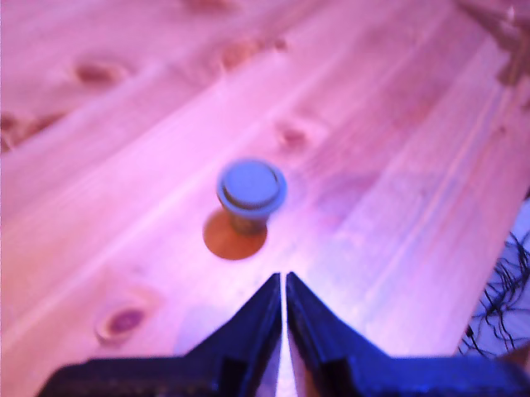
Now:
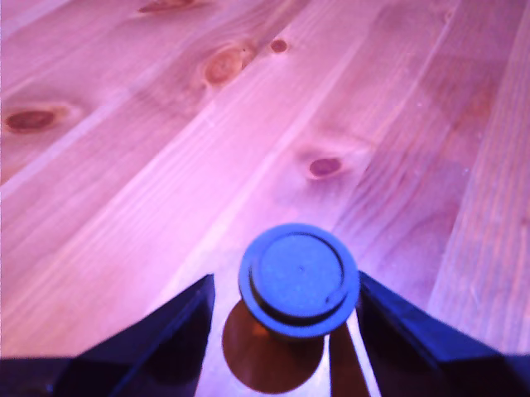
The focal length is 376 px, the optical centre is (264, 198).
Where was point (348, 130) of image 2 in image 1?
[316, 113]
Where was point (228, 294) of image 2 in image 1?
[210, 203]
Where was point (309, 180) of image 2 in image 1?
[280, 143]
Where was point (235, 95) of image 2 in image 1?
[240, 77]
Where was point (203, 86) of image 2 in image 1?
[217, 66]
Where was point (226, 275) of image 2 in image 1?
[211, 191]
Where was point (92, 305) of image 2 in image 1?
[123, 194]
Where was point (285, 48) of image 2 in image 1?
[285, 47]
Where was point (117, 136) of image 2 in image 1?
[151, 93]
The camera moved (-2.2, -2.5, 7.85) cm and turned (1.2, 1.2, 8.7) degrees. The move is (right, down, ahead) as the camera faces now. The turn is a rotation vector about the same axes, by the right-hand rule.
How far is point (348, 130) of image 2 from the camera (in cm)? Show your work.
Match in image 1: (316, 113)
Lens distortion: small
Without the rotation = (316, 113) rotated by (-1.2, -1.2, -8.7) degrees = (295, 115)
Disparity in x = 295 - 348 = -53 px
Pixels from centre = 295 - 264 = 31 px
Depth = (focal length * move right - pixels from centre * move ahead) / disparity = (376 * (-2.2) - 31 * 7.85) / (-53) = (-827.2 - 243.35) / (-53) = -1070.55 / (-53) = 20.2 cm
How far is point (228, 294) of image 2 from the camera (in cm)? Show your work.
Match in image 1: (210, 203)
Lens distortion: small
Without the rotation = (210, 203) rotated by (-1.2, -1.2, -8.7) degrees = (204, 220)
Disparity in y = 220 - 294 = -74 px
Pixels from centre = 220 - 198 = 22 px
Depth = (focal length * move down - pixels from centre * move ahead) / disparity = (376 * (-2.5) - 22 * 7.85) / (-74) = (-940 - 172.7) / (-74) = -1112.7 / (-74) = 15.0 cm
